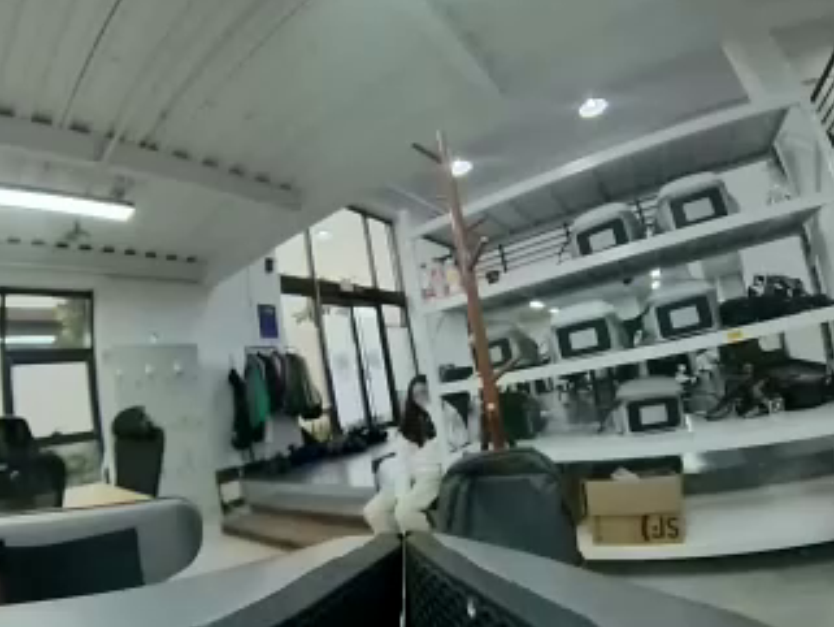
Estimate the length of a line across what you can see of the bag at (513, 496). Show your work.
Real span ≈ 27.9 cm
Edge pixels: (443, 480), (572, 511)
Span in the image = √((572 - 443)² + (511 - 480)²) = 133 px
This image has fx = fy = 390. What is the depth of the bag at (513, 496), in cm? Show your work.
Distance = focal length · real span / span in the image = 390 · 27.9 / 133 = 81.8 cm
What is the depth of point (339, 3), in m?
1.508
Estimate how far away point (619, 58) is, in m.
1.809
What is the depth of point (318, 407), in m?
4.821
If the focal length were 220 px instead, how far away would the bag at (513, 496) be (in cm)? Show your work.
Distance = focal length · real span / span in the image = 220 · 27.9 / 133 = 46.2 cm
